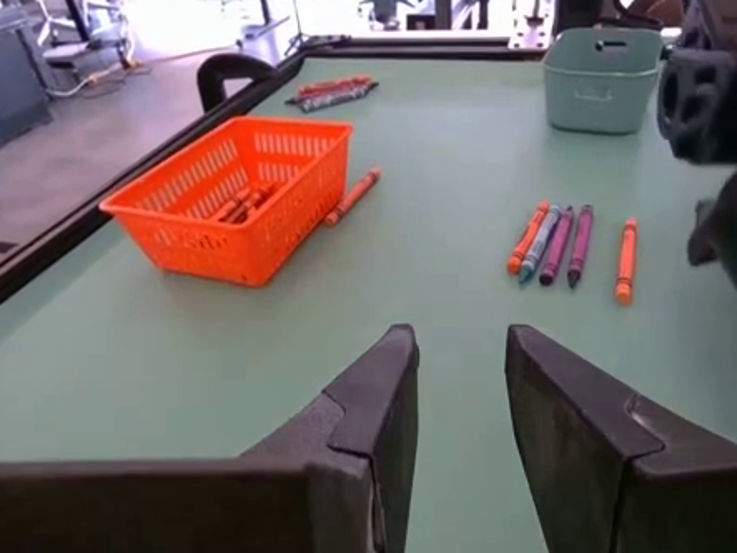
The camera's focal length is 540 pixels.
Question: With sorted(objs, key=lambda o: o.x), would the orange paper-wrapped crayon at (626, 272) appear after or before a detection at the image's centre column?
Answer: after

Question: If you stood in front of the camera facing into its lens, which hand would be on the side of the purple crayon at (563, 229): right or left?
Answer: left

